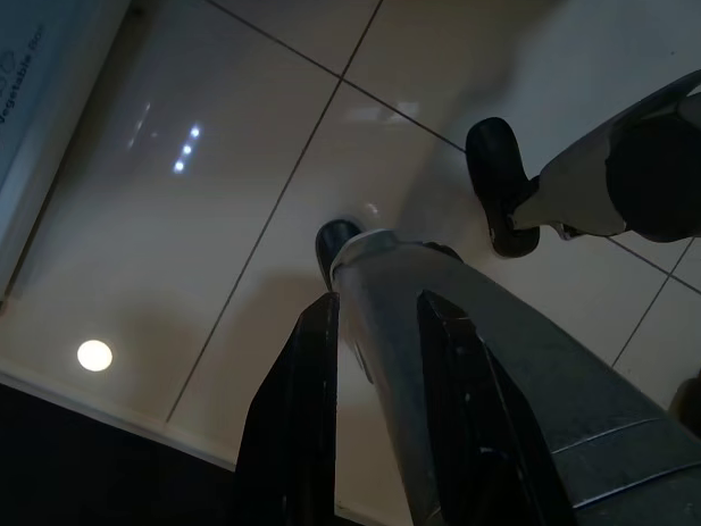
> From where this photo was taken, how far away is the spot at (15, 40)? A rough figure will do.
The range from the camera to the spot at (15, 40) is 0.41 meters.
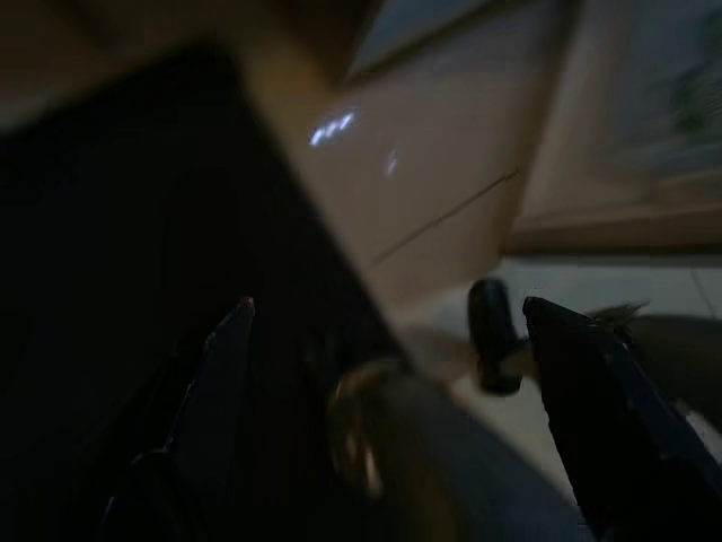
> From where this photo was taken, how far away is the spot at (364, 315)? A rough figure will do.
The range from the camera to the spot at (364, 315) is 0.72 meters.
